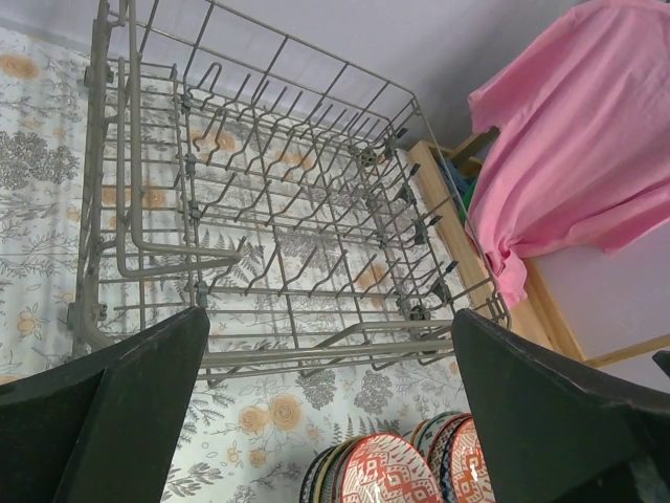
Q1. What distance separates pixel (375, 298) from the camera? Reply in plain English.
A1. Around 643 millimetres.

Q2. How far is pixel (203, 147) away from pixel (608, 84)? Reply in plain English.
A2. The distance is about 656 millimetres.

Q3. Of pixel (191, 486) and pixel (171, 397), which lies nearer to the camera? Reply in plain English.
A3. Pixel (171, 397) sits closer.

Q4. Find the real distance, not the image one, between pixel (436, 371) and pixel (171, 397). Reply in plain English.
A4. I get 580 millimetres.

Q5. Estimate the distance that separates pixel (375, 298) and pixel (191, 486). Reply in plain English.
A5. They're about 364 millimetres apart.

